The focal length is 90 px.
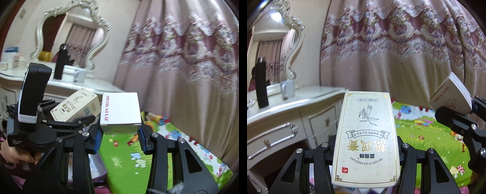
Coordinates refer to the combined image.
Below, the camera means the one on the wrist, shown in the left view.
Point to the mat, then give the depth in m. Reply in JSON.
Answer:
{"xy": [127, 164], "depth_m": 0.298}

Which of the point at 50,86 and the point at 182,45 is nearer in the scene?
the point at 50,86

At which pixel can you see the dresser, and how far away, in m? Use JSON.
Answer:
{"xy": [58, 85], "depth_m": 0.433}

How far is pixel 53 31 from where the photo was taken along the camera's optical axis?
1681 mm

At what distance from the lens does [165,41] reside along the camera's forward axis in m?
0.612

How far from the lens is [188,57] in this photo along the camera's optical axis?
0.509 meters

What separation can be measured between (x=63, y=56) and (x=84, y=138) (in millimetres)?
560

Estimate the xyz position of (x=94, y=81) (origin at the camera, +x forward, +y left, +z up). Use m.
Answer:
(0.806, 0.233, 0.104)

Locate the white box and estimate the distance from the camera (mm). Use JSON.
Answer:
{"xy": [120, 109], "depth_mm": 91}

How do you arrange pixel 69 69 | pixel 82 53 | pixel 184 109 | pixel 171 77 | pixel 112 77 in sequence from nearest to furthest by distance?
pixel 184 109
pixel 171 77
pixel 69 69
pixel 112 77
pixel 82 53

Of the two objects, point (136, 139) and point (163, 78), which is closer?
point (136, 139)

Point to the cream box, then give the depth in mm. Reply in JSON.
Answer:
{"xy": [76, 107], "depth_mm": 150}

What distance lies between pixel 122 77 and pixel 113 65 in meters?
0.205

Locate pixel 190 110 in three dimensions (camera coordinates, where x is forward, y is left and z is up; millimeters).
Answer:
(517, -508, -128)

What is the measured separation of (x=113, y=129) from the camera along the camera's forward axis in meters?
0.091

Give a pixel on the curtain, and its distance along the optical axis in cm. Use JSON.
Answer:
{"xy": [186, 67], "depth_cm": 54.5}

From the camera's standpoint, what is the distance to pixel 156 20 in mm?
685

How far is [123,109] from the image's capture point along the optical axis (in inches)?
3.59

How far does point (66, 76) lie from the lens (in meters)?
0.641

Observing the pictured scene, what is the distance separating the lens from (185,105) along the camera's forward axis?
1.847 ft

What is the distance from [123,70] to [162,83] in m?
0.465

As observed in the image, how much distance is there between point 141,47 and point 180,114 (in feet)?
2.249
